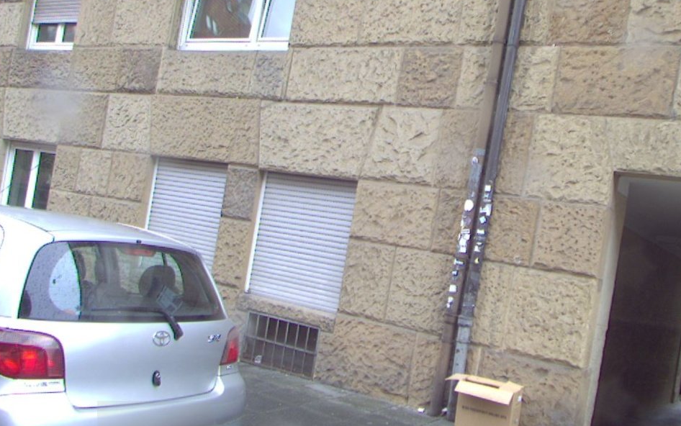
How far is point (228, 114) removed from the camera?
8785mm

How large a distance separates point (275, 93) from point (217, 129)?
95 centimetres

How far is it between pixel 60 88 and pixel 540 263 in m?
7.72

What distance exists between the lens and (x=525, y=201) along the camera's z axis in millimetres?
6477

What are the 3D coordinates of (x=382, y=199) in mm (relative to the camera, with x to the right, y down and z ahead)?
(446, -129, 7361)

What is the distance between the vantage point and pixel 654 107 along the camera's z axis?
19.4 feet

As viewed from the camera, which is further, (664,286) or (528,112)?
(664,286)

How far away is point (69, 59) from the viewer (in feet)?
35.3

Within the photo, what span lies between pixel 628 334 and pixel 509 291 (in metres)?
4.33

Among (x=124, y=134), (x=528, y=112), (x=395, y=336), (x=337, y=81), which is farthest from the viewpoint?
(x=124, y=134)

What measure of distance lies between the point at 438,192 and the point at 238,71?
312 centimetres

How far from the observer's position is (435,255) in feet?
22.7

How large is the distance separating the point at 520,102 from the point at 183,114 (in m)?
4.48

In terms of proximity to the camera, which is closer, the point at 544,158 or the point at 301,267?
the point at 544,158

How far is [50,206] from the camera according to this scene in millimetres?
12866

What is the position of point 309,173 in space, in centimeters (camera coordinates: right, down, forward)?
(-33, -42, 795)

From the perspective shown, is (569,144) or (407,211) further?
(407,211)

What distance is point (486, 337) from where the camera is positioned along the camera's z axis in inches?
255

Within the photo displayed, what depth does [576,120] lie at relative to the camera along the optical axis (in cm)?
628

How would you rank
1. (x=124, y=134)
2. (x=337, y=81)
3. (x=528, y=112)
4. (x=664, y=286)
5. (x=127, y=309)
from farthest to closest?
1. (x=664, y=286)
2. (x=124, y=134)
3. (x=337, y=81)
4. (x=528, y=112)
5. (x=127, y=309)

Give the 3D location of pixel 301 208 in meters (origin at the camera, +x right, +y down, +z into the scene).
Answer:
(-0.43, -0.04, 8.12)

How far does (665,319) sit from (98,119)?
970 cm

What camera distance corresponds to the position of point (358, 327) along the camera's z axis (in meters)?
7.33
